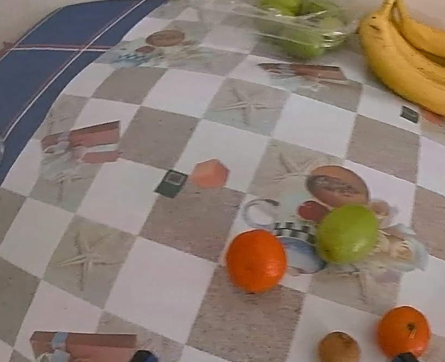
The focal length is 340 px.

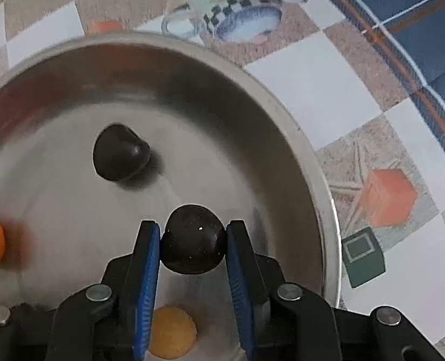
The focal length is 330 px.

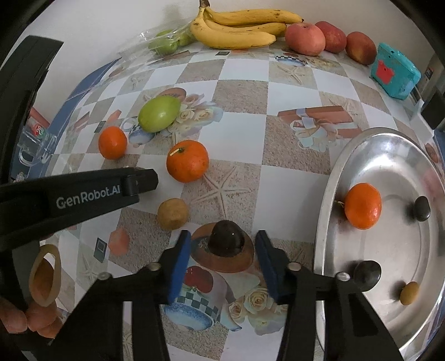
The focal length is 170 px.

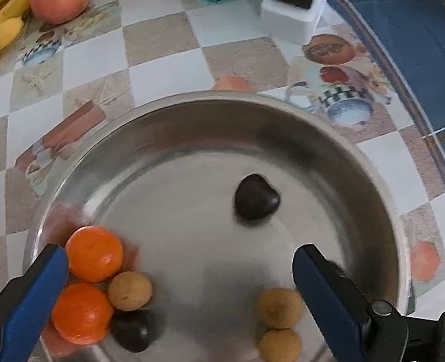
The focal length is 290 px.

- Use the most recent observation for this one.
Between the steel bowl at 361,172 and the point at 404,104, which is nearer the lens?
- The steel bowl at 361,172
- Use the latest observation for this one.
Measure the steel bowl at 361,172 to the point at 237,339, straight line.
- 5.0 inches
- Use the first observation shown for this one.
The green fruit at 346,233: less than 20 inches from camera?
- Yes
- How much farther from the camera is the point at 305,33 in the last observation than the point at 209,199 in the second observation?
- 2.5 inches
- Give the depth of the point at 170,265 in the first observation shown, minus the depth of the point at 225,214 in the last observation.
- 1.7 inches
